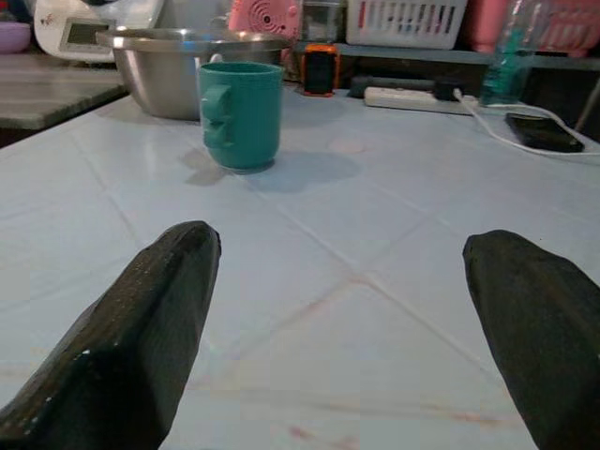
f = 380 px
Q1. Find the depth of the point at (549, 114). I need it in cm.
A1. approx. 61.5 centimeters

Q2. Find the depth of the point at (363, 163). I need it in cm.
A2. approx. 41.3 centimeters

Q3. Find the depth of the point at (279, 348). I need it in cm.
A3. approx. 19.1 centimeters

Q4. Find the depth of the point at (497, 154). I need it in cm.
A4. approx. 46.7 centimeters

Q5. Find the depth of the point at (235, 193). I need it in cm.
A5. approx. 33.6 centimeters

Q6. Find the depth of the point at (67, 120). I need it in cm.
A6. approx. 57.2 centimeters

